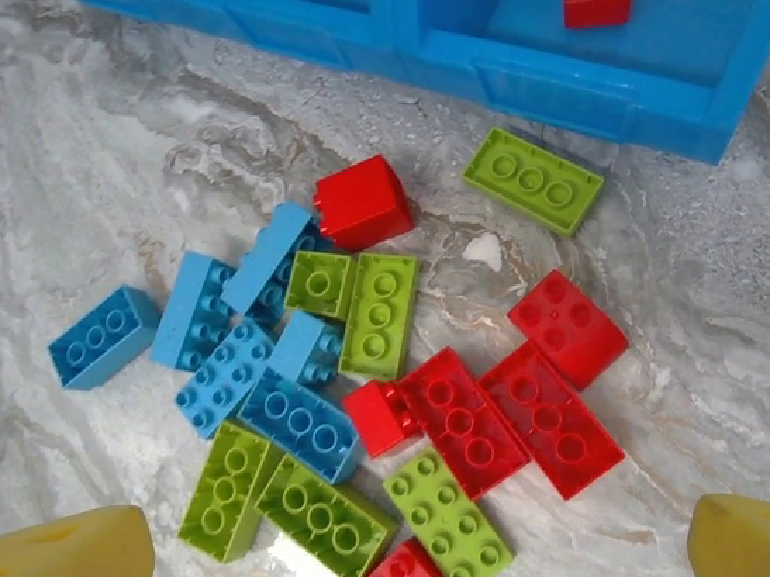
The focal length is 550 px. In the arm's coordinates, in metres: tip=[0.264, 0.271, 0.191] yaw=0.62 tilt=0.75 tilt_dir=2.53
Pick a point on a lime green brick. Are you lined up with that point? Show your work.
Lime green brick: at (332, 521)
Going straight down, the gripper lands at: (530, 485)
Offset right in the image ≈ -0.091 m
Offset up in the image ≈ -0.015 m
Image right, in the arm's axes = (cos(yaw), sin(yaw)) = (cos(0.62), sin(0.62)) = (0.814, 0.581)
Image up, in the arm's axes = (-sin(yaw), cos(yaw)) = (-0.581, 0.814)
Move = offset right × image right + offset up × image up = -0.091 × (0.814, 0.581) + (-0.015) × (-0.581, 0.814) = (-0.065, -0.065) m
Goal = tip + move = (0.264, 0.271) + (-0.065, -0.065) = (0.199, 0.206) m
Distance to move = √((-0.065)² + (-0.065)²) = 0.092 m
Lined up (within 0.02 m)? 0.092 ≥ 0.02, so no
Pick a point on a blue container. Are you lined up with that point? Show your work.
Blue container: at (686, 33)
Going straight down, the gripper lands at: (530, 485)
Offset right in the image ≈ 0.094 m
Offset up in the image ≈ 0.216 m
Image right, in the arm's axes = (cos(yaw), sin(yaw)) = (cos(0.62), sin(0.62)) = (0.814, 0.581)
Image up, in the arm's axes = (-sin(yaw), cos(yaw)) = (-0.581, 0.814)
Move = offset right × image right + offset up × image up = 0.094 × (0.814, 0.581) + 0.216 × (-0.581, 0.814) = (-0.049, 0.230) m
Goal = tip + move = (0.264, 0.271) + (-0.049, 0.230) = (0.215, 0.501) m
Distance to move = √((-0.049)² + 0.230²) = 0.235 m
Lined up (within 0.02 m)? 0.235 ≥ 0.02, so no
